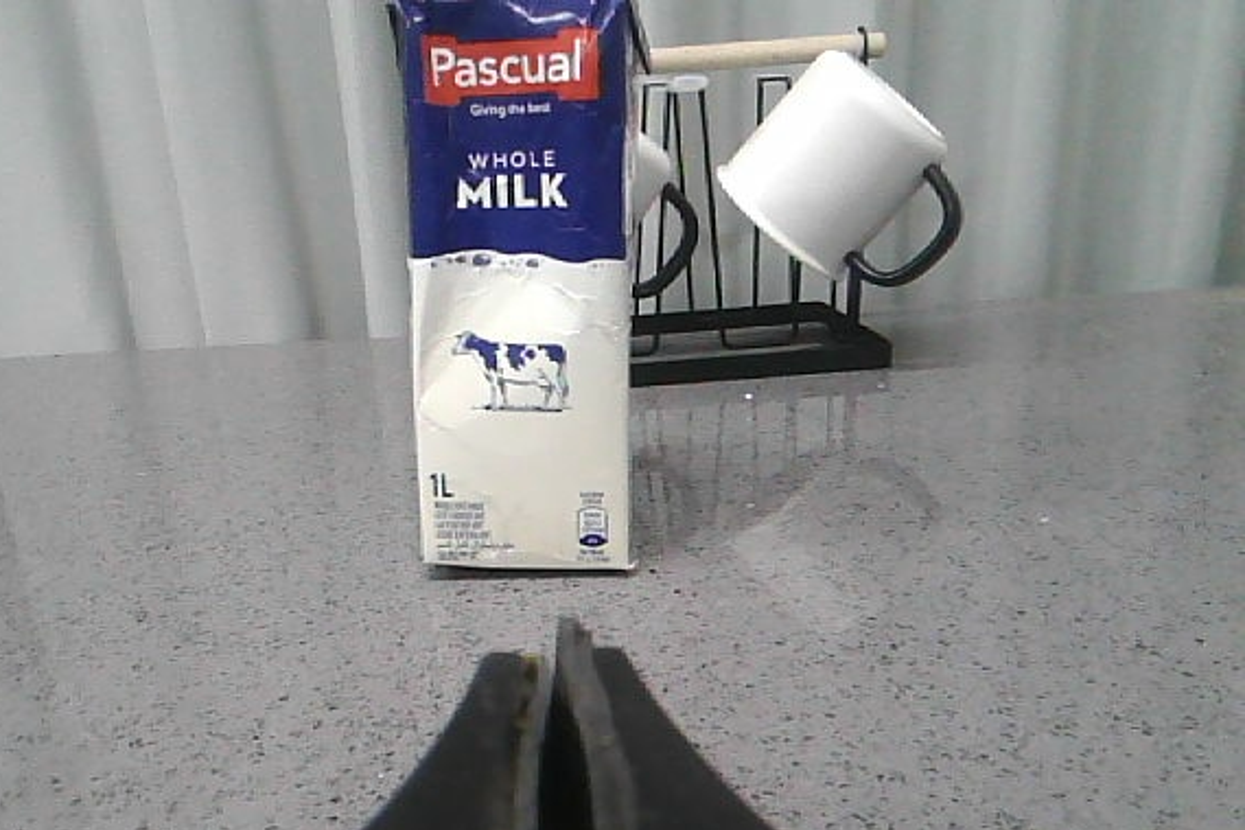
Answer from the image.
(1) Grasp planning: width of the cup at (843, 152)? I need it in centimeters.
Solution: Probably around 11.7 centimeters.
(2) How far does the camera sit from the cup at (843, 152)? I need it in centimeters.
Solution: Estimated at 54.7 centimeters.
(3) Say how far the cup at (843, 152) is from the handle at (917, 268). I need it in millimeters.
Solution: 75 millimeters
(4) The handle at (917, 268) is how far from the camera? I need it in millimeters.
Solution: 570 millimeters.
